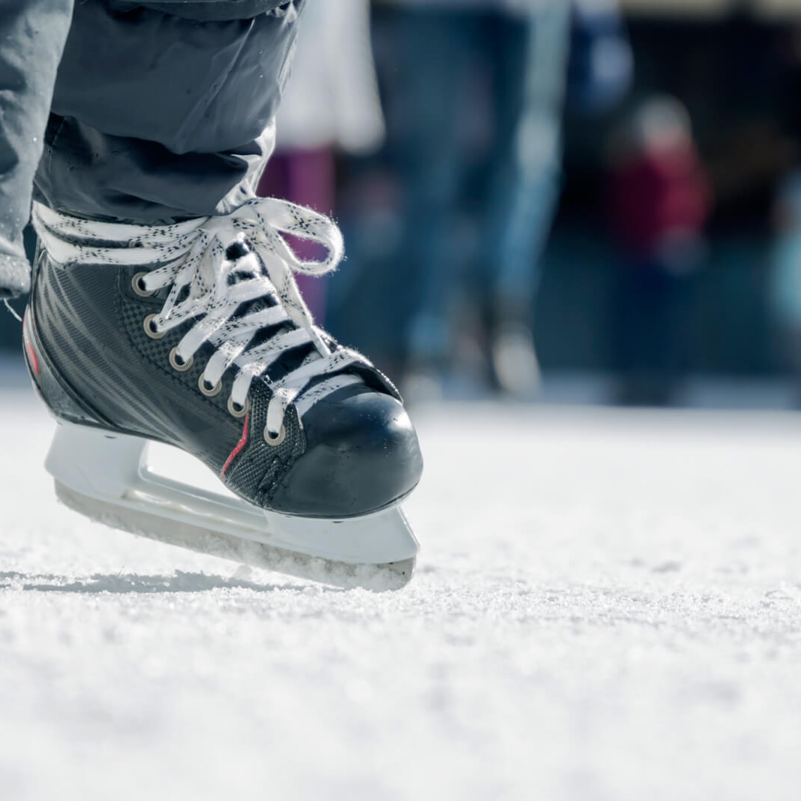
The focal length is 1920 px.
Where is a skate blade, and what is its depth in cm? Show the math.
Location: (224, 518)
Endpoints: (46, 464), (411, 572)
Size in the image = √((411 - 46)² + (572 - 464)²) = 381 px
Actual size ≈ 19.7 cm
Distance from the camera = focal length · actual size / size in the image = 1920 · 19.7 / 381 = 99.3 cm
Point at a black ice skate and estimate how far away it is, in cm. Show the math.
Location: (220, 394)
Endpoints: (36, 224), (411, 574)
Size in the image = √((411 - 36)² + (574 - 224)²) = 513 px
Actual size ≈ 26.1 cm
Distance from the camera = focal length · actual size / size in the image = 1920 · 26.1 / 513 = 97.7 cm
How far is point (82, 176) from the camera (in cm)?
99.1
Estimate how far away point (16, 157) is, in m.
0.877
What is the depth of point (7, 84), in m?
0.867
